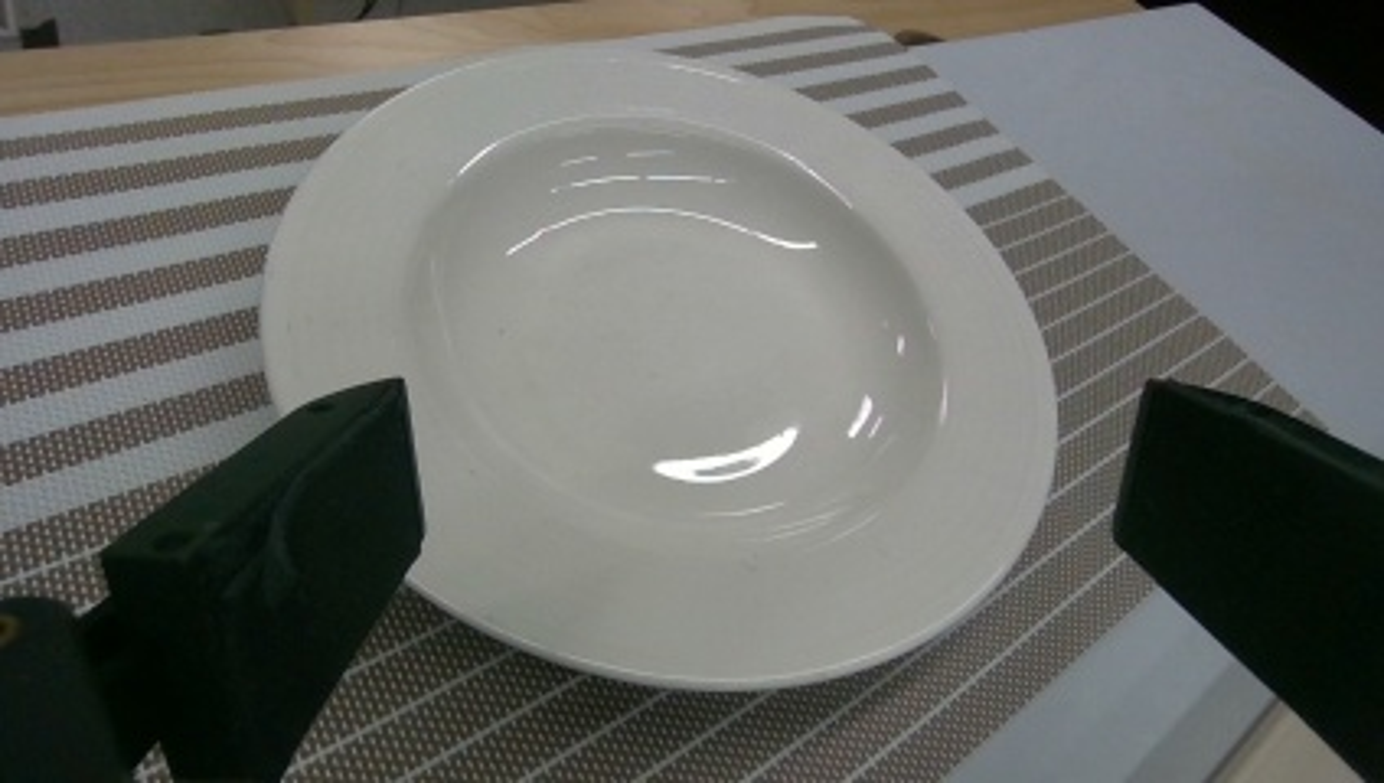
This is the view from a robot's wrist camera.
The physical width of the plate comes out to 20.0 centimetres.
